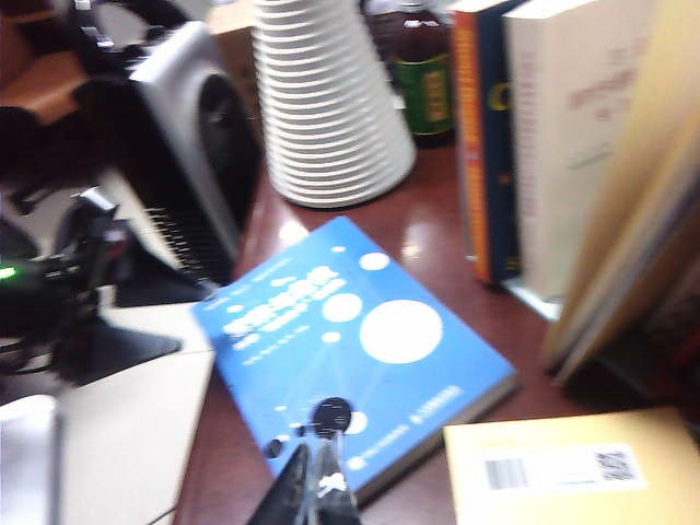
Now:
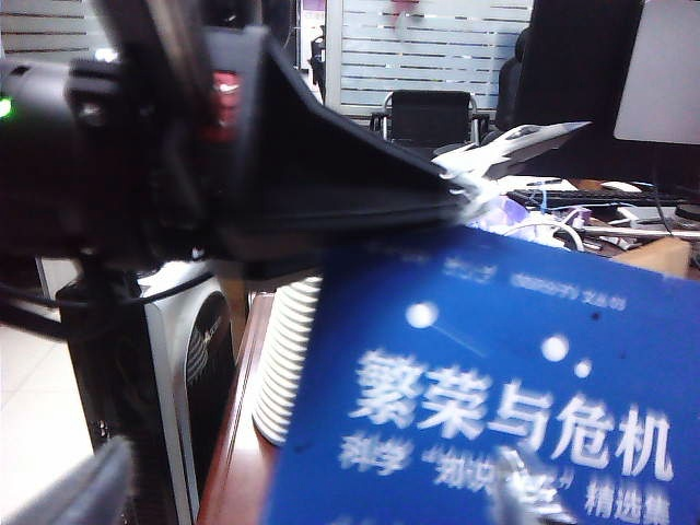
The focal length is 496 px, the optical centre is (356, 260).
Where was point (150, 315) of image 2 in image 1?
[145, 95]
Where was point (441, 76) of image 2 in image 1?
out of view
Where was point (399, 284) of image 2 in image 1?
out of view
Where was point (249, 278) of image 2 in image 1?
out of view
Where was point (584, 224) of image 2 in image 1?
out of view
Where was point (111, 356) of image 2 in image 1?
[133, 143]
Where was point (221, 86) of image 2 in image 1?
out of view
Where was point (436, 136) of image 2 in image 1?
out of view
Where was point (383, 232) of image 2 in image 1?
out of view
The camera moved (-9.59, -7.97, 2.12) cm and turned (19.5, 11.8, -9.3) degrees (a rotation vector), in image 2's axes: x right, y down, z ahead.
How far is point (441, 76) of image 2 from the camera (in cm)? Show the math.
In image 1: out of view, so can't triangulate
Depth ~ 249.5 cm
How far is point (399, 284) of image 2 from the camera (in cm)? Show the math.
In image 1: out of view, so can't triangulate
Depth ~ 16.0 cm
